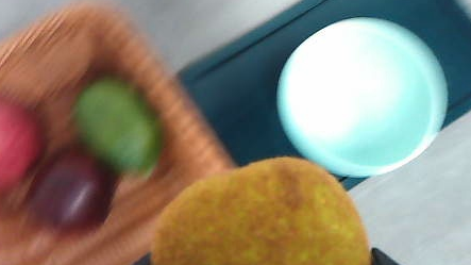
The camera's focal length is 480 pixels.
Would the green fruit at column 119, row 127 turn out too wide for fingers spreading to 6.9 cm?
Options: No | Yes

No

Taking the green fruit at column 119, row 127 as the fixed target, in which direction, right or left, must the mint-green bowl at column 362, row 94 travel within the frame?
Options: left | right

left

